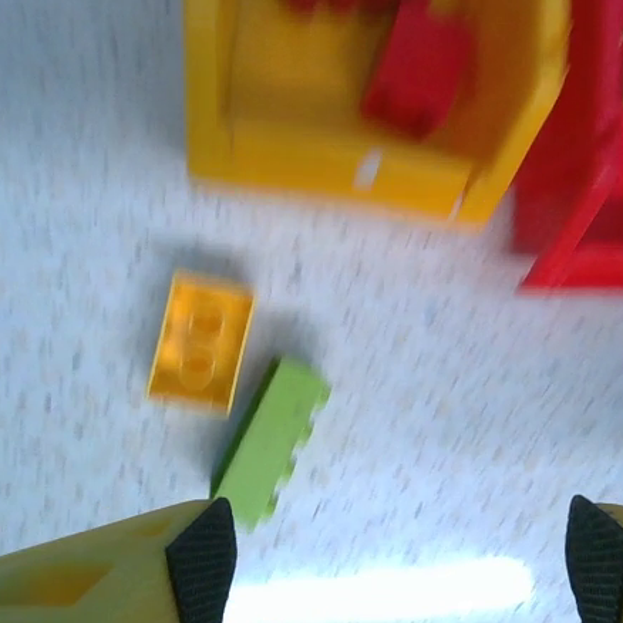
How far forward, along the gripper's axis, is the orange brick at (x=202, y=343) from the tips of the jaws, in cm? About 11.6 cm along the axis.
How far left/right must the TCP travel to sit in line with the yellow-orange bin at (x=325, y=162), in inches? Close to 1.1 in left.
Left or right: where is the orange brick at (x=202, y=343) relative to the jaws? From what I can see, left.
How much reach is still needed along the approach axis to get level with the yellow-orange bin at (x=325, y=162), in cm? Still 14.0 cm.
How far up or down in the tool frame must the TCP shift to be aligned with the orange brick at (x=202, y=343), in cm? It's 2.9 cm down in the gripper's frame.
